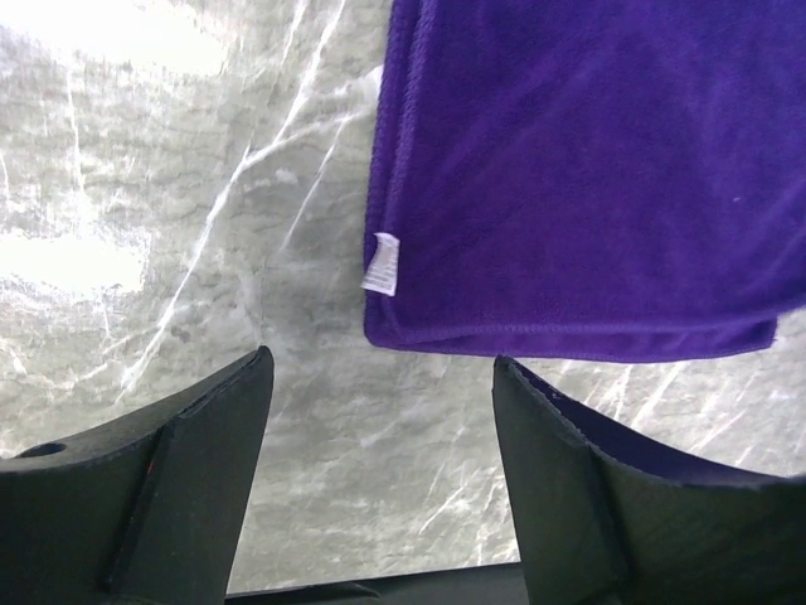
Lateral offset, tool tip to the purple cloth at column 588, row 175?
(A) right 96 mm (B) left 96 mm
A
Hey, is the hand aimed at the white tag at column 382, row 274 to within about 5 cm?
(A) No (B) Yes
B
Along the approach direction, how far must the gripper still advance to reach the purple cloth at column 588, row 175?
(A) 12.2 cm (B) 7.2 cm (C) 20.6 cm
A
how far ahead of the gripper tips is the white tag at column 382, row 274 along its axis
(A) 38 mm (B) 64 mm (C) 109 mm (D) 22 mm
B
